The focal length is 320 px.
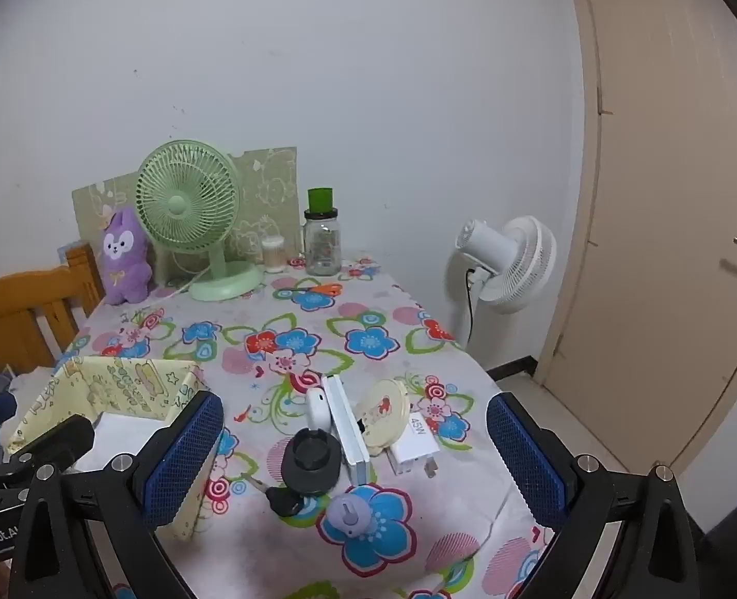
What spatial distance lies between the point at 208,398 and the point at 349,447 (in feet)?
0.655

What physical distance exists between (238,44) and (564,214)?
4.028 ft

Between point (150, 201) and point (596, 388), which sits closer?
point (150, 201)

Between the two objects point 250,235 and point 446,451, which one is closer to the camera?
point 446,451

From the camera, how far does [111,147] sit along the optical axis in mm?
498

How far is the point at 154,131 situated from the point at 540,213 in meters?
1.218

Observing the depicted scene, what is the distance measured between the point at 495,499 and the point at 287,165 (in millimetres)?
743

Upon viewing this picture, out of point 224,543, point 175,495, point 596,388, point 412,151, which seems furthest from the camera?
point 596,388

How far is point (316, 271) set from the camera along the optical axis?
0.688m

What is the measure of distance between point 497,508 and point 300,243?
71.0 cm

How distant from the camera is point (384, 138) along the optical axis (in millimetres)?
733

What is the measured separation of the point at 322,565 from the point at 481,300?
77.9 centimetres

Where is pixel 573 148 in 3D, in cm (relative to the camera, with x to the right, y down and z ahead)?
(78.6, -57.0, 92.5)

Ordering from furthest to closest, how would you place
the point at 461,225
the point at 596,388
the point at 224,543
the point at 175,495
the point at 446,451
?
the point at 596,388, the point at 461,225, the point at 446,451, the point at 224,543, the point at 175,495

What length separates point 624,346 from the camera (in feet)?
2.923

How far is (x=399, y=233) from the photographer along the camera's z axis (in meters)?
0.866

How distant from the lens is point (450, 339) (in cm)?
48.2

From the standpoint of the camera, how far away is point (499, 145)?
2.767ft

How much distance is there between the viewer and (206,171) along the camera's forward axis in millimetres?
449

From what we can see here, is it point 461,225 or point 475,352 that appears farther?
point 475,352

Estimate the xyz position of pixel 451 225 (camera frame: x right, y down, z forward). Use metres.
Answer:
(0.250, -0.220, 0.913)

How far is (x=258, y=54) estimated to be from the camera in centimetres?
53.5

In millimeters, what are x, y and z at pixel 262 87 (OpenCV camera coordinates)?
(-234, -486, 580)
